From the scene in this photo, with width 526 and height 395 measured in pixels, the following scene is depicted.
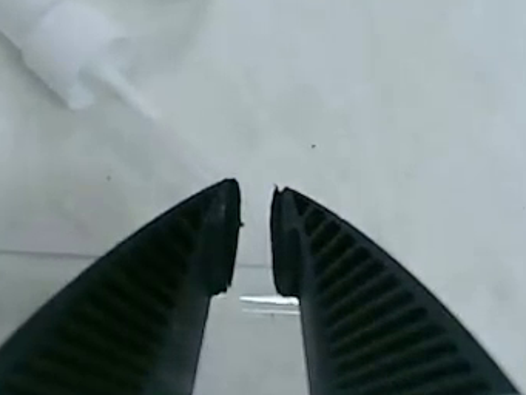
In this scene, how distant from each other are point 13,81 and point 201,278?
0.102 m

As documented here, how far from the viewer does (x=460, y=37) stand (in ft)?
0.667

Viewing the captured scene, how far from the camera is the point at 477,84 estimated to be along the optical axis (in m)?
0.200

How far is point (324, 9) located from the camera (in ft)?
0.665

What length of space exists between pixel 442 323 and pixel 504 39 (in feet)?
0.429

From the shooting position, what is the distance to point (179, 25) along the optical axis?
19.8 cm

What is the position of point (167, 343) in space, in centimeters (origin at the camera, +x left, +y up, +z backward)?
(1.3, -2.0, -10.1)

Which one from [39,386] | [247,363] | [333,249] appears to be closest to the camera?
[39,386]

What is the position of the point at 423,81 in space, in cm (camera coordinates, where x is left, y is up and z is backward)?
(-4.7, 3.4, -20.0)

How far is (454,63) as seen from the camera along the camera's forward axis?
20.1cm

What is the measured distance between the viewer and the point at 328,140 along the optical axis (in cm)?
19.4

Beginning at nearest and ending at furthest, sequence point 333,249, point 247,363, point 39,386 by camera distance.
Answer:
point 39,386 → point 333,249 → point 247,363

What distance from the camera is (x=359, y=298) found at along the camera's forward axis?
0.359ft

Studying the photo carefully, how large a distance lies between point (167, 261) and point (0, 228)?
8.5 cm

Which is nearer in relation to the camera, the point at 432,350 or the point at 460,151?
the point at 432,350

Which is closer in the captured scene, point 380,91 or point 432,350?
point 432,350

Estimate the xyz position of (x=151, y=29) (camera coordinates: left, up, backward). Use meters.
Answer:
(0.032, 0.048, -0.197)

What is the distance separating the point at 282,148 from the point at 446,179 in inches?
1.85

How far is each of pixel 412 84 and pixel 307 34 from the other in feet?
0.111

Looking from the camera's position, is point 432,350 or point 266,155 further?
point 266,155

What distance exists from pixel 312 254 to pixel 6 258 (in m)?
0.095

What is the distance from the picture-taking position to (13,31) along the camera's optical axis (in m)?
0.191

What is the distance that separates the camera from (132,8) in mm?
198
